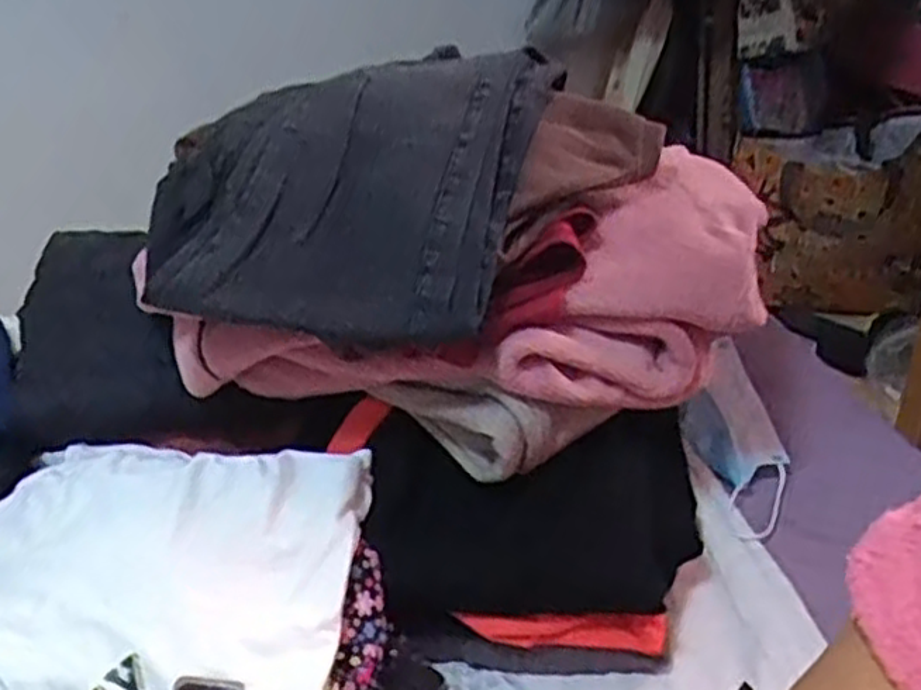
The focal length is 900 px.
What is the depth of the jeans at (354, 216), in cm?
71.7
